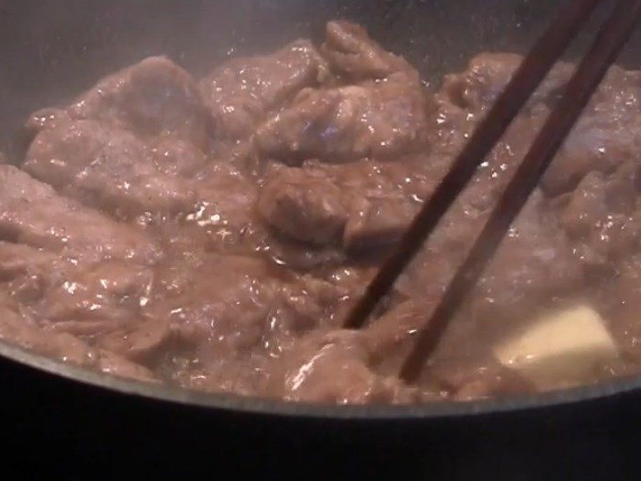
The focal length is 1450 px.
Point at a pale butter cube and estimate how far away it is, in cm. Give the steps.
Location: (560, 349)
Opposite edges: (500, 363), (610, 336)
Span in the image = √((610 − 500)² + (363 − 336)²) = 113 px
Actual span ≈ 3.4 cm
Distance = focal length × actual span ÷ span in the image = 1450 × 3.4 ÷ 113 = 43.6 cm
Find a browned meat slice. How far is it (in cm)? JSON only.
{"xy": [596, 127], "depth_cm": 52.7}
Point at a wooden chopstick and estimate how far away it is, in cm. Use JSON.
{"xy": [534, 69], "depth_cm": 40.6}
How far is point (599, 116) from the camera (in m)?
0.530
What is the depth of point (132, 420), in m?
0.343
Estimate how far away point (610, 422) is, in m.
0.346
